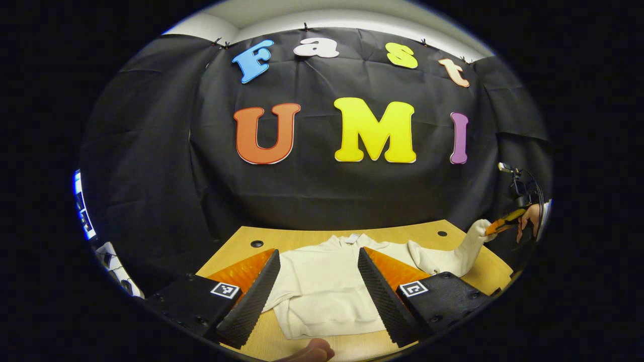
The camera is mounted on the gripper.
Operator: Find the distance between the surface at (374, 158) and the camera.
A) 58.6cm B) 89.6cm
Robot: A) 58.6cm
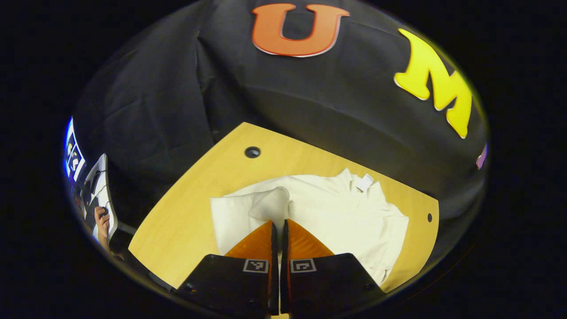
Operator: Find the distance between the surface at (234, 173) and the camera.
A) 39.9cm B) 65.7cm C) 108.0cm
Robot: A) 39.9cm
